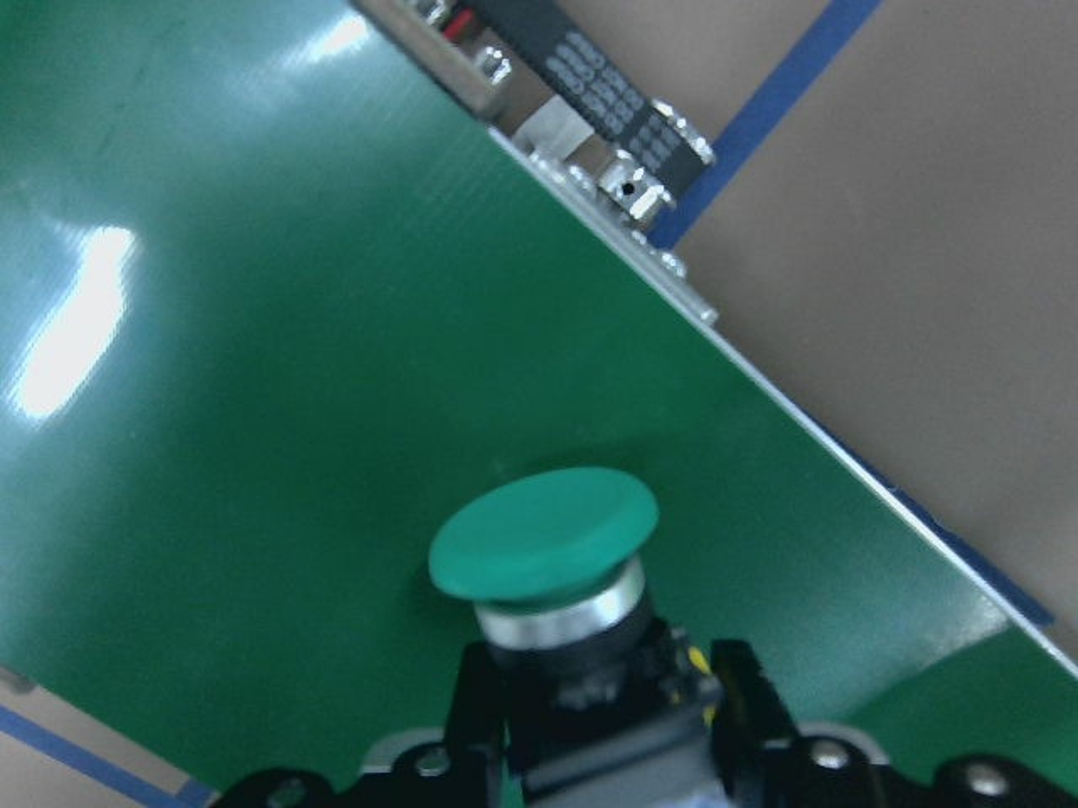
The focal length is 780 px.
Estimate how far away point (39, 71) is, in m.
0.129
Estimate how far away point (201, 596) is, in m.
0.162
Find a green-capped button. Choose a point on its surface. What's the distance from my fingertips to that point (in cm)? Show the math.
Where the fingertips would meet: pixel (604, 687), depth ≈ 16.0 cm
Green-capped button: pixel (548, 534), depth ≈ 13.6 cm
Forward = object depth − fingertip depth = 13.6 − 16.0 = -2.4 cm
Right of the fingertips ≈ -1.2 cm
Down from the fingertips ≈ -3.5 cm
Distance = √(forward² + right² + down²) = √((-2.4)² + (-1.2)² + (-3.5)²) = 4.4 cm
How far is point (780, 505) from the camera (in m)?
0.161
